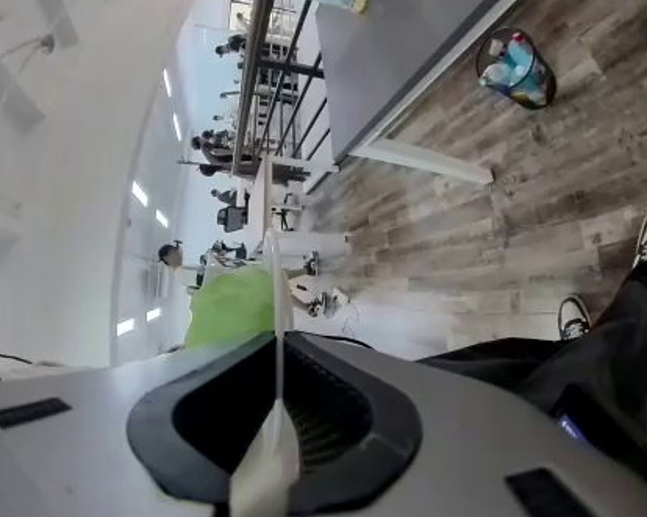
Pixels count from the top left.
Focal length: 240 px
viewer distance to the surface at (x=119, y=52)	159 cm
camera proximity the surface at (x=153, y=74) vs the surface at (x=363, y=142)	the surface at (x=363, y=142)
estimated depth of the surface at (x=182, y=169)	369 cm
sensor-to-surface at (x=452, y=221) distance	102 cm
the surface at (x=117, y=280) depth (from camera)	182 cm
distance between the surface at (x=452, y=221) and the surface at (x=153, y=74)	348 cm
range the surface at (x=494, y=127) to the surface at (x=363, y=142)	68 cm
